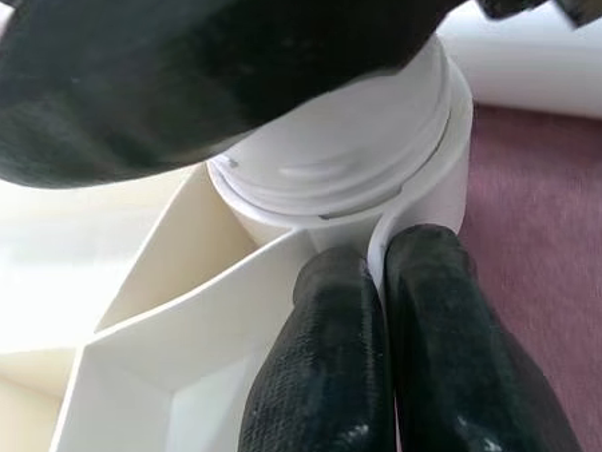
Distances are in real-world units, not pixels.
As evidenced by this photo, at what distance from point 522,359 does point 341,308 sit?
22 millimetres

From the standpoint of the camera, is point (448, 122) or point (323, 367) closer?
point (323, 367)

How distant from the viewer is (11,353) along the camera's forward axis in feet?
0.439

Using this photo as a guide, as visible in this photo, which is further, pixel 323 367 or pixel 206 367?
pixel 206 367

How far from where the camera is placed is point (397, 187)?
3.61 inches

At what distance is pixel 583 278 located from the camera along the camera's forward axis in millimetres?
126

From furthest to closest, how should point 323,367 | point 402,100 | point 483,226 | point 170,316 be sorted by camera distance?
point 483,226 > point 170,316 > point 402,100 > point 323,367

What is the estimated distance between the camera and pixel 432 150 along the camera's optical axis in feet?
0.302

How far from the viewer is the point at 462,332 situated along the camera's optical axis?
6.0 centimetres

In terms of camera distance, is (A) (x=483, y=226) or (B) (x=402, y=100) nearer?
(B) (x=402, y=100)

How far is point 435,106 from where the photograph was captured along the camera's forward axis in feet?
0.283

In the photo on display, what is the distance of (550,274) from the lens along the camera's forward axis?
0.128 m

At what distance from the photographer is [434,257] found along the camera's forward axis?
7.5 cm

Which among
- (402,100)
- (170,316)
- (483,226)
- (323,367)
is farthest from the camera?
(483,226)

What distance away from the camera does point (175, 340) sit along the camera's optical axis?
0.370 feet

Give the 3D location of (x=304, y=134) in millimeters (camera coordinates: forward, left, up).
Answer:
(84, -1, 14)

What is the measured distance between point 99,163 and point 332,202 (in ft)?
0.129

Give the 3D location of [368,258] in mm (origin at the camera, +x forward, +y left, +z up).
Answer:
(87, -11, -5)

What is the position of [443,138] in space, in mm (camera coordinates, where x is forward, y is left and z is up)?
(94, -25, 15)

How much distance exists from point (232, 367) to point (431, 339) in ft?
0.235
